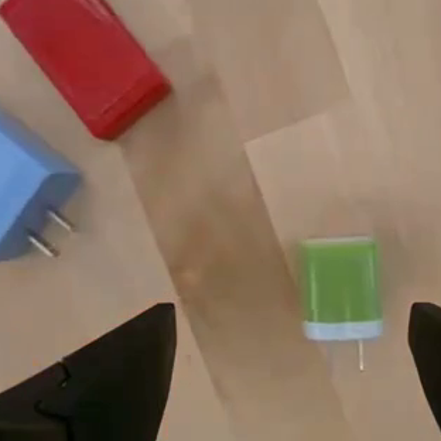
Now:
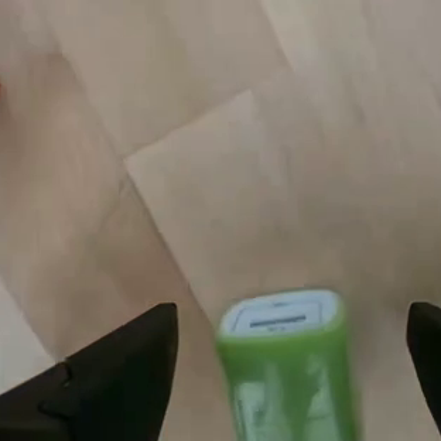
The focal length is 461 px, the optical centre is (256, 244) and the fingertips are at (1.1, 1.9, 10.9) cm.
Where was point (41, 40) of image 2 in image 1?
[204, 68]
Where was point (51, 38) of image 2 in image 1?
[211, 67]
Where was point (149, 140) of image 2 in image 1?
[261, 133]
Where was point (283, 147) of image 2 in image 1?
[344, 149]
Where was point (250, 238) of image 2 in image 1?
[318, 203]
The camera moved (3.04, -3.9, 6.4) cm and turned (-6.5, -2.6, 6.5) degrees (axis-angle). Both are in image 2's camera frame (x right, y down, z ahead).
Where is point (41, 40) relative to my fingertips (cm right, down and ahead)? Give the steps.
In image 1: (204, 68)
Lens distortion: small
With the camera's turn undone = (204, 68) rotated by (6.5, 2.6, -6.5) degrees = (199, 13)
Disparity in x = 199 - 41 = 158 px
Pixels from centre = 199 - 256 = -57 px
Depth = (focal length * move right - pixels from centre * move ahead) / disparity = (461 * 3.04 - (-57) * 6.4) / 158 = (1401.44 - (-364.8)) / 158 = 1766.24 / 158 = 11.2 cm
Right of the camera = (x - centre x) * depth / focal length = (41 - 256) * 11.2 / 461 = -5.2 cm
Down from the camera = (y - centre y) * depth / focal length = (40 - 244) * 11.2 / 461 = -5.0 cm
Offset = (right, down, depth) - fingertips = (-5.2, -5.0, 11.2) - (1.1, 1.9, 10.9) = (-6.3, -6.9, 0.3) cm
Between the fingers? no
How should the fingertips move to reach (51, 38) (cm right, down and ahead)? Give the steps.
In image 1: (211, 67)
Lens distortion: small
With the camera's turn undone = (211, 67) rotated by (6.5, 2.6, -6.5) degrees = (207, 11)
Disparity in x = 207 - 51 = 156 px
Pixels from centre = 207 - 256 = -49 px
Depth = (focal length * move right - pixels from centre * move ahead) / disparity = (461 * 3.04 - (-49) * 6.4) / 156 = (1401.44 - (-313.6)) / 156 = 1715.04 / 156 = 11.0 cm
Right of the camera = (x - centre x) * depth / focal length = (51 - 256) * 11.0 / 461 = -4.9 cm
Down from the camera = (y - centre y) * depth / focal length = (38 - 244) * 11.0 / 461 = -4.9 cm
Offset = (right, down, depth) - fingertips = (-4.9, -4.9, 11.0) - (1.1, 1.9, 10.9) = (-6.0, -6.8, 0.1) cm
Between the fingers? no
